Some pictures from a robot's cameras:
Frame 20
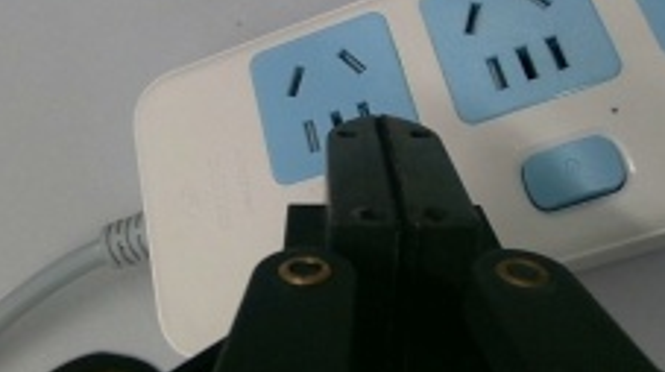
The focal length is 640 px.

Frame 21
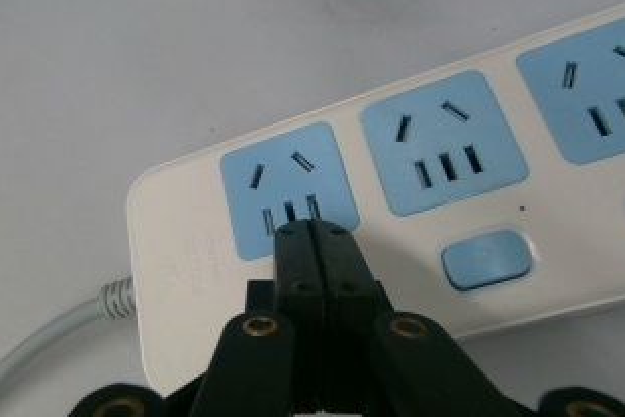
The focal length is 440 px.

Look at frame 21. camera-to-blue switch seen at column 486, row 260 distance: 101 mm.
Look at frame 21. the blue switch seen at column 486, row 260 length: 19 mm.
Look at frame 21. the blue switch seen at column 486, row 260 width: 12 mm.
